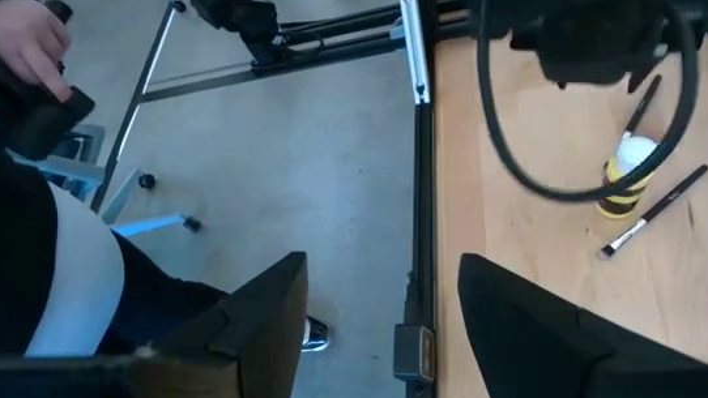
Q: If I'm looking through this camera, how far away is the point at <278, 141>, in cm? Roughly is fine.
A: 176 cm
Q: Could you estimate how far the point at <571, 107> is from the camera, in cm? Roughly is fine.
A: 49 cm
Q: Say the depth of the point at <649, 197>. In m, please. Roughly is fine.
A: 0.41 m
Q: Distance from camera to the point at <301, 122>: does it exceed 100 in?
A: No
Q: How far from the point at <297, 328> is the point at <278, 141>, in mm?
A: 1715 mm
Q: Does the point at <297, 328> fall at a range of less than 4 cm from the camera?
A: No
